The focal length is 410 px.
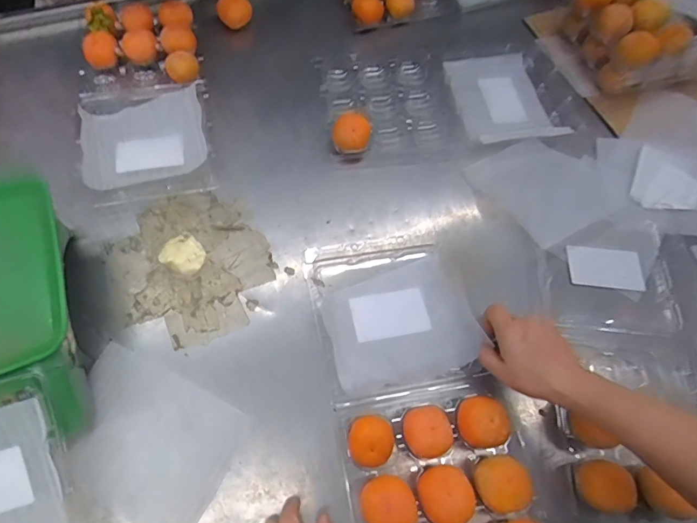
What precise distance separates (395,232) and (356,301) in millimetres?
117

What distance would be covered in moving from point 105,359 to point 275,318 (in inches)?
8.43

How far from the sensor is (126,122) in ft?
2.01

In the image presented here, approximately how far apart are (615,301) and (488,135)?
0.971 feet

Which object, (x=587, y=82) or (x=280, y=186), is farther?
(x=587, y=82)

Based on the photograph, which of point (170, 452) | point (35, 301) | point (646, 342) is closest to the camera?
point (35, 301)

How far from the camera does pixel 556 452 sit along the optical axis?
517 millimetres

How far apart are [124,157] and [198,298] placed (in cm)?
25.8

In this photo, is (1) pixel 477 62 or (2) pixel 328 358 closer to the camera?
(2) pixel 328 358

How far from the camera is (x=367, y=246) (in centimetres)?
58.2

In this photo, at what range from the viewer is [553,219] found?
63.4cm

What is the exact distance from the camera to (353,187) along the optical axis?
2.039 feet

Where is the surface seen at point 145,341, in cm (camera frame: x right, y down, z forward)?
(-25.7, 10.0, 49.7)

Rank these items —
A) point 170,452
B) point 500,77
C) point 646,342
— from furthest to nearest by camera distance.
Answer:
point 500,77, point 646,342, point 170,452

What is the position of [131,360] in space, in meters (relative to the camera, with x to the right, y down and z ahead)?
(-0.269, 0.123, 0.483)

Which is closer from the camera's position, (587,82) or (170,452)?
(170,452)

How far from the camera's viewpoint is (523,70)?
74.5 cm

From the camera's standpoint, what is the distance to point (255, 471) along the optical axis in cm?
46.4

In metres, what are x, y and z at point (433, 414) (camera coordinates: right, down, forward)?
(0.092, 0.170, 0.472)

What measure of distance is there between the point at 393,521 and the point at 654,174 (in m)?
0.63

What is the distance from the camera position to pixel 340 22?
756mm

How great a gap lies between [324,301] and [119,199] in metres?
0.32

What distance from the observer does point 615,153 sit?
0.69m
